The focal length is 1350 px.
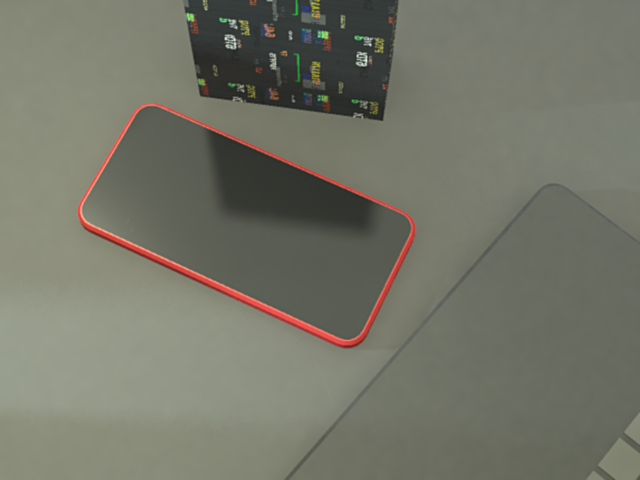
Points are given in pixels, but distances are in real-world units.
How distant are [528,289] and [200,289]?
150 mm

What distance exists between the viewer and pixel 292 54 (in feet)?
1.982

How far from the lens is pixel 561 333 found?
600mm

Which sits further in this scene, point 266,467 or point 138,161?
point 138,161

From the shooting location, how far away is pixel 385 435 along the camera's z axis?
583 mm

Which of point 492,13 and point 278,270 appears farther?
point 492,13

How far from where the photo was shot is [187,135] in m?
0.640

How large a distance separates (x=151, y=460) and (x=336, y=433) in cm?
8.3

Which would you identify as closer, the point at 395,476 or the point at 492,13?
the point at 395,476

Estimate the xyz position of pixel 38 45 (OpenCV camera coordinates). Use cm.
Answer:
(-14.0, -9.6, 66.8)

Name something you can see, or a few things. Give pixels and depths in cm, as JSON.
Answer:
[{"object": "phone", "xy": [248, 224], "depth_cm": 62.4}]

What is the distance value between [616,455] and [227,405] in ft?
0.562

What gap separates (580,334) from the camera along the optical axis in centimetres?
60.0

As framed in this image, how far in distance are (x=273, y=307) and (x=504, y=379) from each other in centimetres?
10.8

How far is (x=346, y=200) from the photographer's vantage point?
2.061 feet

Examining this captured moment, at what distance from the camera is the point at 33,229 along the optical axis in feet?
2.072

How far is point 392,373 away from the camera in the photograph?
59.4 cm

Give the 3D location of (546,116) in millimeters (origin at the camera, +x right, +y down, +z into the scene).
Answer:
(110, -60, 653)
